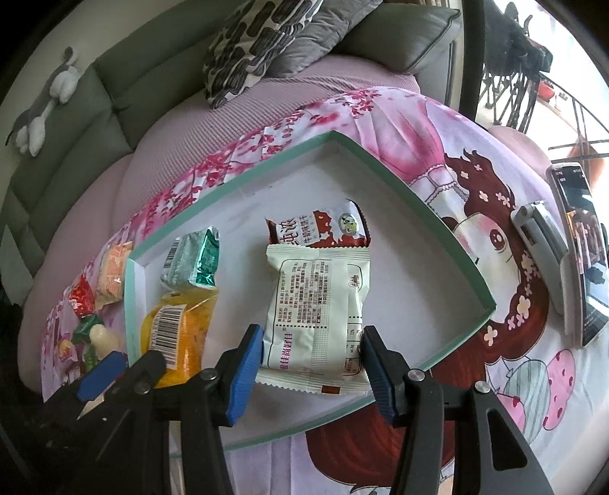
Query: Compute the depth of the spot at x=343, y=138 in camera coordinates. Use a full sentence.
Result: The distance from the camera to the spot at x=343, y=138 is 0.219 metres.
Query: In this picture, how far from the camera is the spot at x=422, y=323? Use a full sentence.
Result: From the viewpoint of this photo, the spot at x=422, y=323 is 0.150 metres away.
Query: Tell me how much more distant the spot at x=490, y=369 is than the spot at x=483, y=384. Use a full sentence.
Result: From the camera, the spot at x=490, y=369 is more distant than the spot at x=483, y=384 by 0.059 metres.
